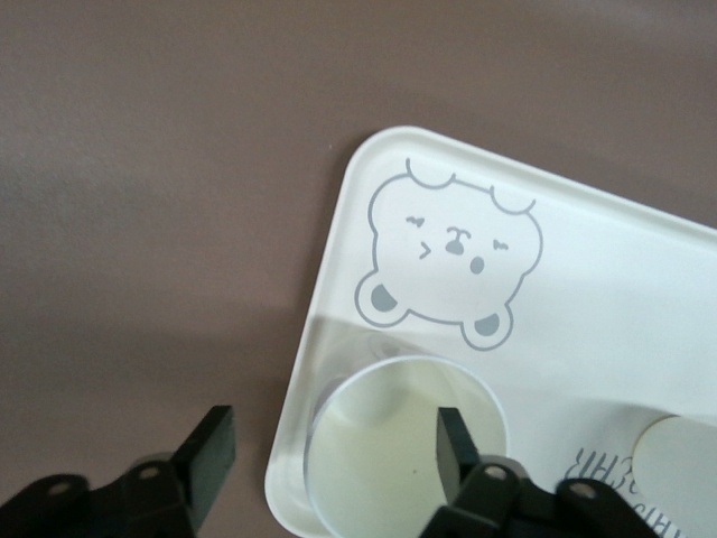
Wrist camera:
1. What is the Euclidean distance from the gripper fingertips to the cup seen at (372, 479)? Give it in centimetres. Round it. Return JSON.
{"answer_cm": 5}
